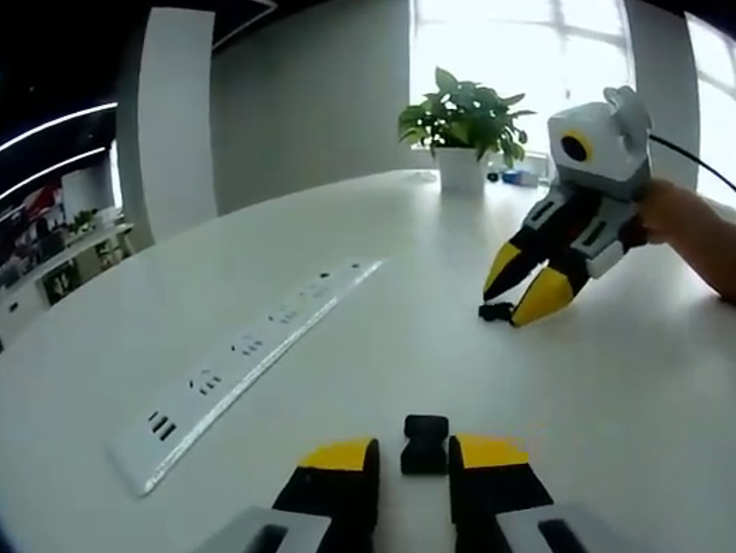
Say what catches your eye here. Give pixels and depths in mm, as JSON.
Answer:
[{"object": "white table", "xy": [649, 409], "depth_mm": 96}, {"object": "potted plant", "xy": [464, 127], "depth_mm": 638}, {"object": "long white power strip", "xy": [245, 355], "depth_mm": 186}, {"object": "buckle", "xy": [425, 441], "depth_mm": 108}]

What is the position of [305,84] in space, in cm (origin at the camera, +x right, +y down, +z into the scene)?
(-60.2, -170.3, 222.8)

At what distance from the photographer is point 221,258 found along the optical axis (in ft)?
1.295

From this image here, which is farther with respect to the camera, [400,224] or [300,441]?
[400,224]

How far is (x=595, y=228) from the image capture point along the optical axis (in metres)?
0.161

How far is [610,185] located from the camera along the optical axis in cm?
15.2

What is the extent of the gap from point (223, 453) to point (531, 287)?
0.205 m

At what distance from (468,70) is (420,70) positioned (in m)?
0.385

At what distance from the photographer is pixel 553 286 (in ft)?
0.539

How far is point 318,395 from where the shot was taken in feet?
0.492

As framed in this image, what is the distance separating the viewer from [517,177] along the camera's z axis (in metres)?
1.034

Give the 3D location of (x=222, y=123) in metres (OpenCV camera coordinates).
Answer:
(-1.622, -1.661, 2.677)

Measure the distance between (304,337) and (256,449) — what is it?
3.63 inches

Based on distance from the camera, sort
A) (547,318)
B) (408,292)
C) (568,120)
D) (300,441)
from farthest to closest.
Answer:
(408,292), (547,318), (568,120), (300,441)

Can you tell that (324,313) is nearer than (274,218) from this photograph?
Yes

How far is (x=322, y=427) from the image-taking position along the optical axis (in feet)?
0.423

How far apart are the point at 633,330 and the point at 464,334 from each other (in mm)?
142

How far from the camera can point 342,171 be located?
2.437 meters
